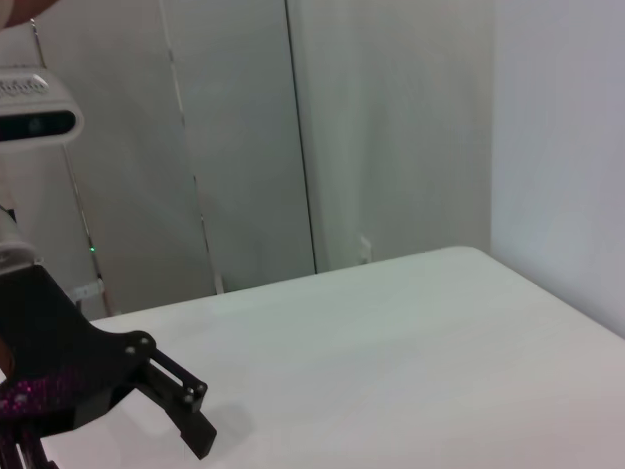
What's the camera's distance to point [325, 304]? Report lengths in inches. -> About 26 in.
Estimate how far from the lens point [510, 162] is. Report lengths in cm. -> 70 cm, roughly.
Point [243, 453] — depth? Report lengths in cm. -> Looks like 46 cm.
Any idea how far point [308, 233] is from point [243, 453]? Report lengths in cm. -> Around 162 cm.
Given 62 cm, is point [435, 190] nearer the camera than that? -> no
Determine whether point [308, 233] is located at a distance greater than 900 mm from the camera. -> yes
